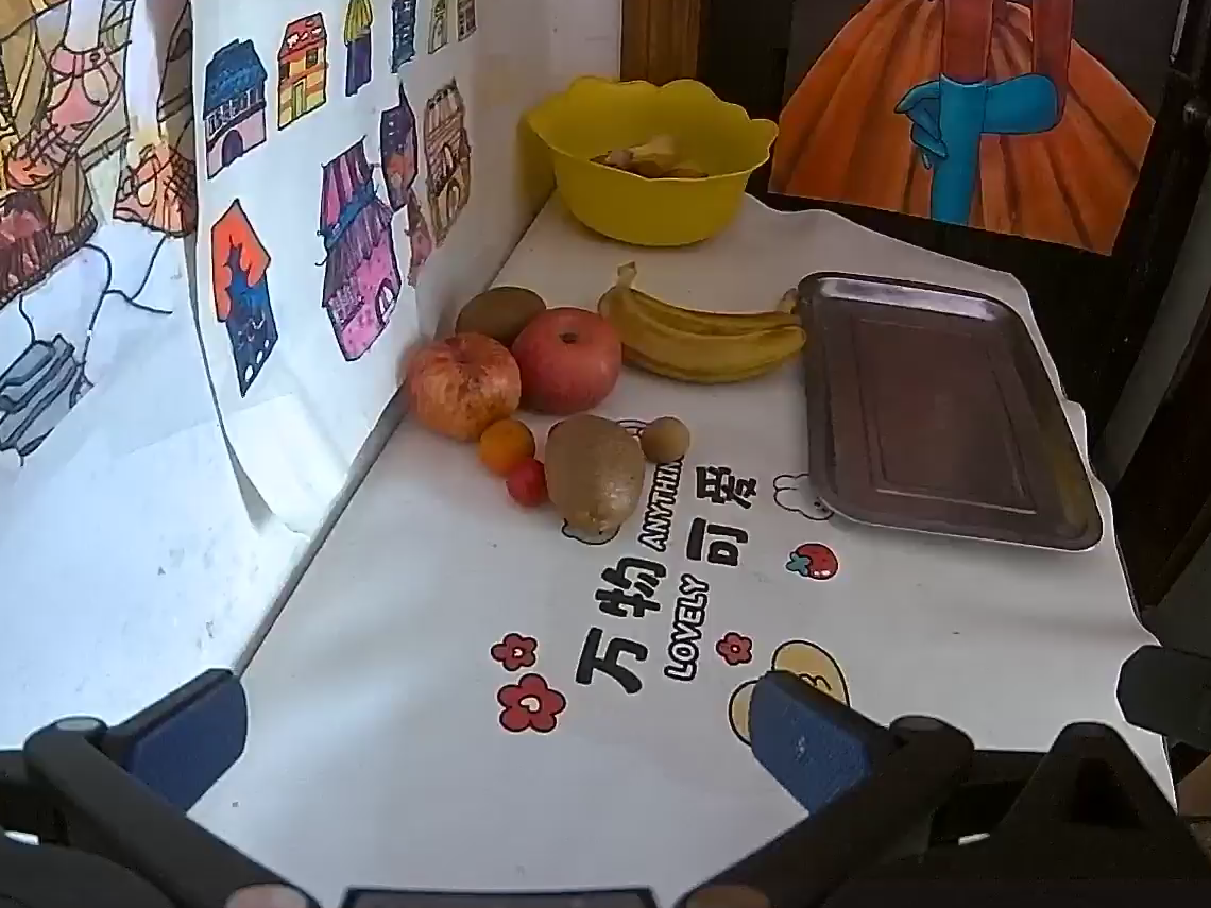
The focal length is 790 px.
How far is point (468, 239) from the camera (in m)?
0.570
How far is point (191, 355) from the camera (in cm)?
29.1
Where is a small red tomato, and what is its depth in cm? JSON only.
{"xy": [525, 484], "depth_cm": 44.3}
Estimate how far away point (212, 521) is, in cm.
32.9
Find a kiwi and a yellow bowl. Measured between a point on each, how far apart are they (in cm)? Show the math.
Kiwi: pixel (596, 465), depth ≈ 41.6 cm
Yellow bowl: pixel (596, 116), depth ≈ 70.2 cm
Difference across the image ≈ 35.1 cm
Depth difference = 70.2 − 41.6 = 28.6 cm
Distance = √(difference across the image² + depth difference²) = √(35.1² + 28.6²) = 45.3 cm
